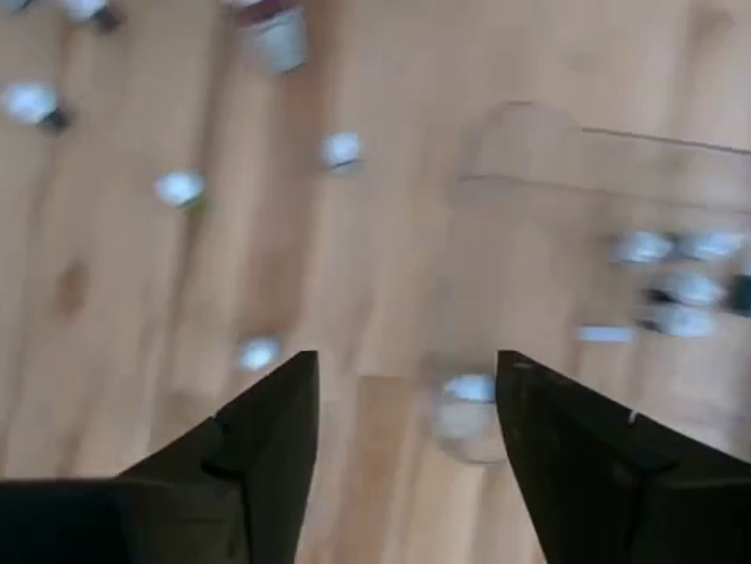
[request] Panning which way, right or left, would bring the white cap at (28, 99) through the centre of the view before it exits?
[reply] left
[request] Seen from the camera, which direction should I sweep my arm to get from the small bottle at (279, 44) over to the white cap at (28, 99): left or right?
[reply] left
